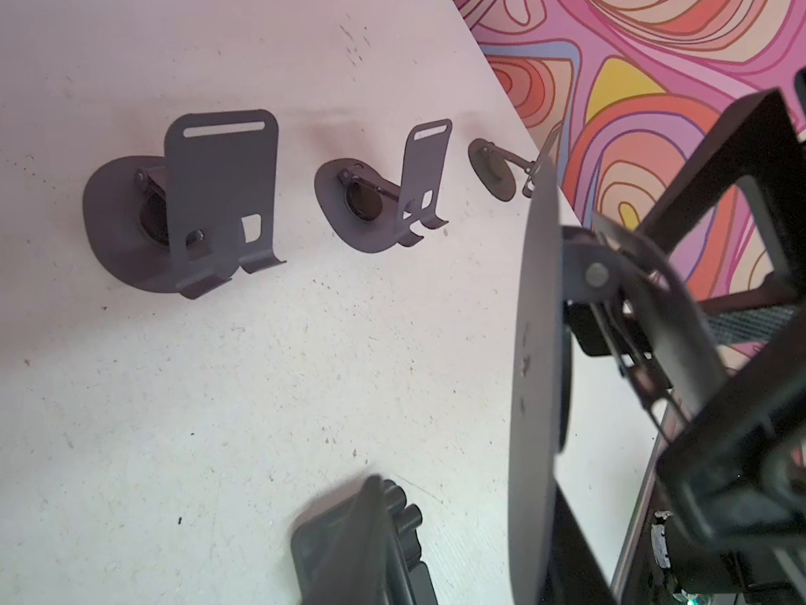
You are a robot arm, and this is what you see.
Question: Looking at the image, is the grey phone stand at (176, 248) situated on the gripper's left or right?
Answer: left

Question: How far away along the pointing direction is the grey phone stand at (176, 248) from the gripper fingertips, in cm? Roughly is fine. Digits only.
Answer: 13

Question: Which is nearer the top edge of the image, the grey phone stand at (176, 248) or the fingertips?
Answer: the grey phone stand at (176, 248)

